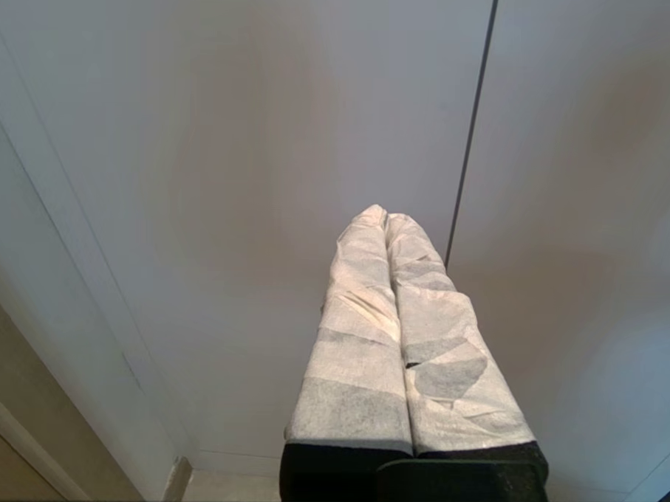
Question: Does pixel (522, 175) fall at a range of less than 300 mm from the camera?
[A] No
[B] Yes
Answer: A

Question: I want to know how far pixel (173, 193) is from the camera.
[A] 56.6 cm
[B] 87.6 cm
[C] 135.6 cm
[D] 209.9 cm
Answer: A

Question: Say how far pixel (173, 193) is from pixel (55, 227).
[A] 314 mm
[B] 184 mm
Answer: B

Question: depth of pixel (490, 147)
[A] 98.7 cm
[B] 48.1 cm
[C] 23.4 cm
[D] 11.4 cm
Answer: B

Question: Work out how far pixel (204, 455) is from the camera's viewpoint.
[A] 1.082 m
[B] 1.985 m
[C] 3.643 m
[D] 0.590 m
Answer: A

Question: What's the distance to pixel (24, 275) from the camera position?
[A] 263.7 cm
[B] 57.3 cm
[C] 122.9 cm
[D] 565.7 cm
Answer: B

